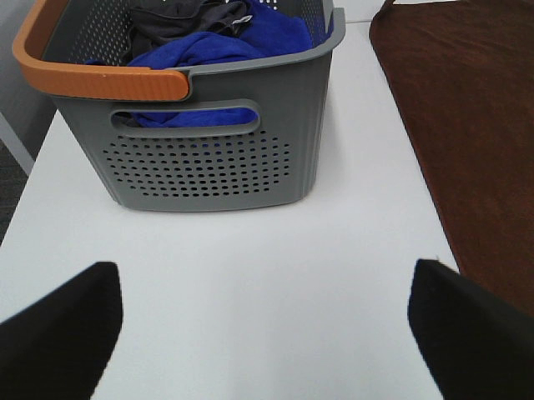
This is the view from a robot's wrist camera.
Vertically, in the tool's frame, how far is it from the tool tip's line to the orange-trimmed handle near (93, 75) in millimetres? Tell me briefly. 38 millimetres up relative to the gripper axis.
Depth estimate for the orange-trimmed handle near (93, 75), please. Report lengths in millimetres. Tell me briefly. 302 millimetres from the camera.
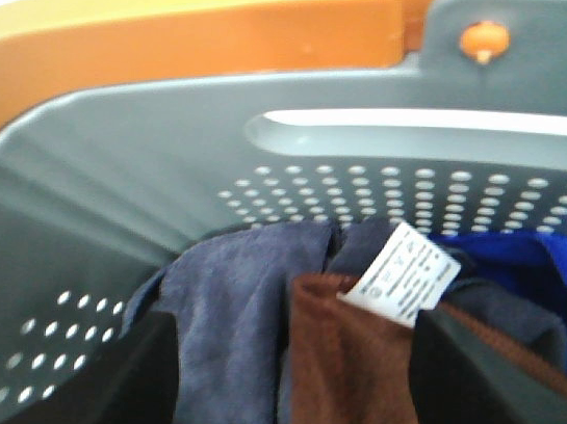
Vertically, in the tool's frame, how far is it from the tool tip's line to the grey perforated plastic basket near (119, 185) in millimetres? Tell me briefly. 23 millimetres up relative to the gripper axis.
Depth estimate for the grey perforated plastic basket near (119, 185), please. Report lengths in millimetres. Tell me briefly. 164 millimetres from the camera.
